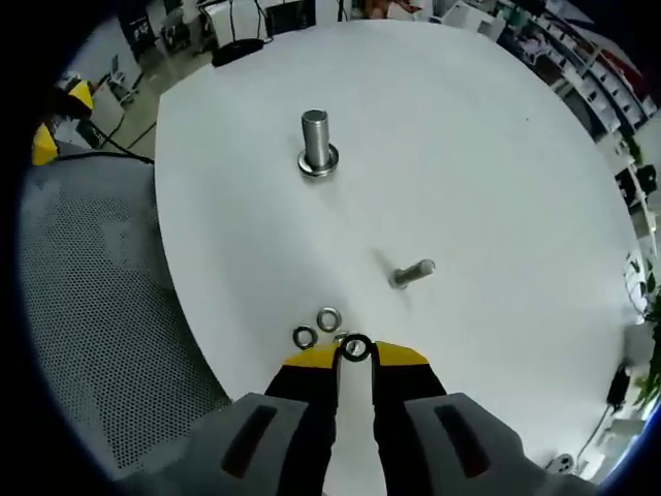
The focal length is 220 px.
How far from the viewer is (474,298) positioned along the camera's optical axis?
0.172m

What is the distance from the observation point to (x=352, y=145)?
207 millimetres

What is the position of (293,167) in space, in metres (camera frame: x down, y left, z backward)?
(-0.077, 0.051, -0.197)

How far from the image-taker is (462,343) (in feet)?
0.529

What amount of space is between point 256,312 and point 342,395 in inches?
3.81

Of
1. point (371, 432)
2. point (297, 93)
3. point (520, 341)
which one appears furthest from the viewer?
point (297, 93)

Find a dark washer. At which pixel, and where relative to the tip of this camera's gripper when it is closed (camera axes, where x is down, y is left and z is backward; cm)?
[355,348], offset (0.6, 0.6, 0.4)

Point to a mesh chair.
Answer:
(93,341)

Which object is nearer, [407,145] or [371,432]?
[371,432]

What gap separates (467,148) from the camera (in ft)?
0.717

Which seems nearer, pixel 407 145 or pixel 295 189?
pixel 295 189

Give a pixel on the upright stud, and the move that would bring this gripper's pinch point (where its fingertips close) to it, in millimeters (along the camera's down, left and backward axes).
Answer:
(316, 142), offset (-135, 34, -23)

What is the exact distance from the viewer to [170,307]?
161 mm

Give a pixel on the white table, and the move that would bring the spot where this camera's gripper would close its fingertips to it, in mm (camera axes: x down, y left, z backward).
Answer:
(496, 155), offset (-178, -187, -94)

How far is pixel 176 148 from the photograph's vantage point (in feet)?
0.673

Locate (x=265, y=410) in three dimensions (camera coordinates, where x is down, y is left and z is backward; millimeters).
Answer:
(51, 25, -51)

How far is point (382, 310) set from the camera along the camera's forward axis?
0.548 feet

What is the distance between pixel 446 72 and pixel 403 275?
1.288 feet

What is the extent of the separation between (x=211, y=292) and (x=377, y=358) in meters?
0.152

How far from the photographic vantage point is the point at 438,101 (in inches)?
9.47

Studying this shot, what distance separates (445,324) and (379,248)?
8.8cm
